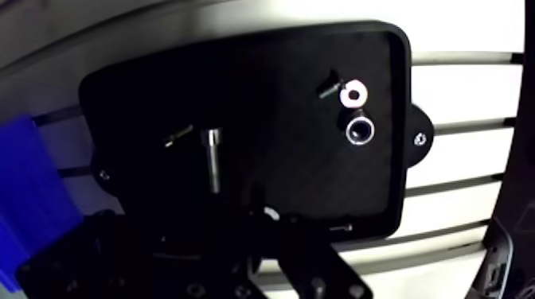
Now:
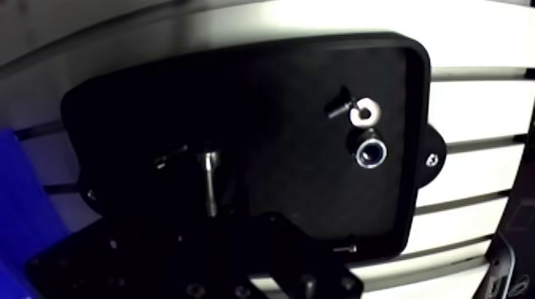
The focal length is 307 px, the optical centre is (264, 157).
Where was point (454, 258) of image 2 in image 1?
[451, 244]
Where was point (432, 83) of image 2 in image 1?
[416, 67]
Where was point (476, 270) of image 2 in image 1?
[474, 256]
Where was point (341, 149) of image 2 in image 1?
[332, 127]
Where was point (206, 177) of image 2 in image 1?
[209, 153]
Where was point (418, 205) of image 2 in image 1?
[408, 186]
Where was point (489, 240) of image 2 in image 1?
[485, 226]
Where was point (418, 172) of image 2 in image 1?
[406, 150]
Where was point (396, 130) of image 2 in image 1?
[384, 110]
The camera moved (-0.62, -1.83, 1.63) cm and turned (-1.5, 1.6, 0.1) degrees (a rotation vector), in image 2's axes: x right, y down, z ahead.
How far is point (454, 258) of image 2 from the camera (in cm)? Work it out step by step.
In image 1: (451, 244)
Lens distortion: too large to triangulate
Depth by eye ≈ 22.7 cm
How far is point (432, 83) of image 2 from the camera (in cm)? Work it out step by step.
In image 1: (416, 67)
Lens distortion: too large to triangulate
Depth by eye ≈ 15.3 cm
